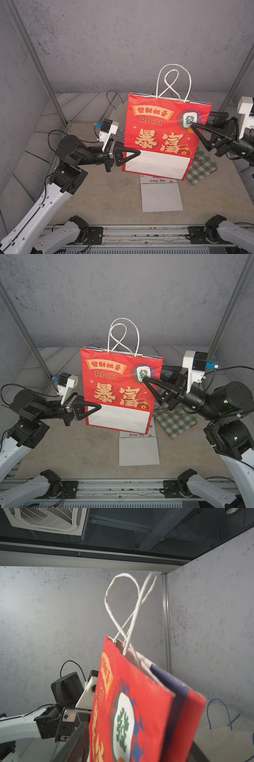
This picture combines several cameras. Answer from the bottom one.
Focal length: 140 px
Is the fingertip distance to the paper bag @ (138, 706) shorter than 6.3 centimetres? yes
